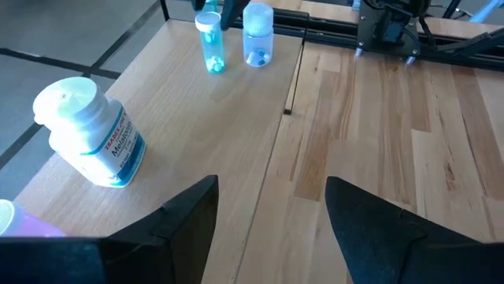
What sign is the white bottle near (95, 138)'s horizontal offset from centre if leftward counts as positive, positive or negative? positive
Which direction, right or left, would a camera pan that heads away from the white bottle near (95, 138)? right
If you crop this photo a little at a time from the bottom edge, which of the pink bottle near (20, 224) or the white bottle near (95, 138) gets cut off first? the pink bottle
